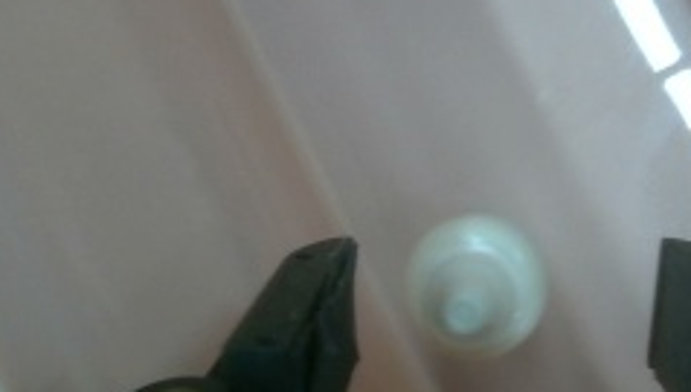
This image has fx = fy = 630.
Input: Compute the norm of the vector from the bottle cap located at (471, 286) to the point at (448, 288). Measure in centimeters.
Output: ~0.7 centimeters
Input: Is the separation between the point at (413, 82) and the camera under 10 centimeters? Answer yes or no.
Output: No.
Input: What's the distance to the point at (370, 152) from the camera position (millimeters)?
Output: 189 millimeters or so.
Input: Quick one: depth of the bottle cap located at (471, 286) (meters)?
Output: Roughly 0.181 meters from the viewpoint.
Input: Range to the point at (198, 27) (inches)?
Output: Depth: 8.0 inches.
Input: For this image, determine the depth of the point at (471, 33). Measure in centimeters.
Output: It's about 18.1 centimeters away.
